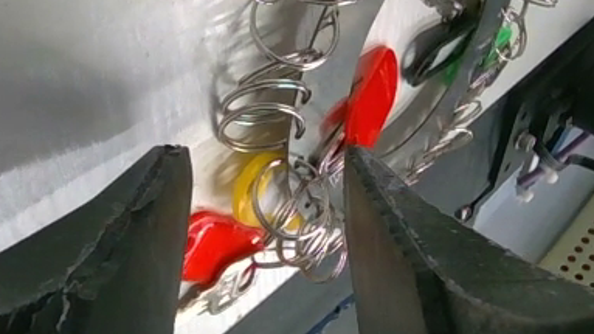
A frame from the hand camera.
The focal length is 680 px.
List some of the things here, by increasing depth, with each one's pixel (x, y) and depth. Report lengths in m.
1. yellow key tag: [256, 173], 0.195 m
2. red key tag: [216, 241], 0.202 m
3. red key tag: [369, 104], 0.214 m

